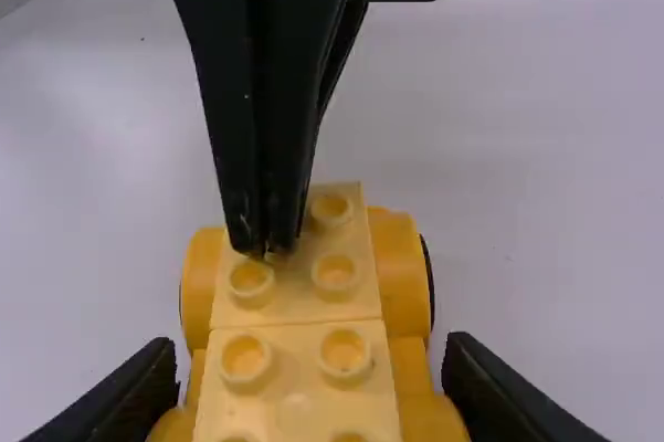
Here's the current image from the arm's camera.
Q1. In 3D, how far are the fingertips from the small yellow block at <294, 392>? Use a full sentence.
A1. The small yellow block at <294, 392> sits 2.7 centimeters from the gripper's fingertips.

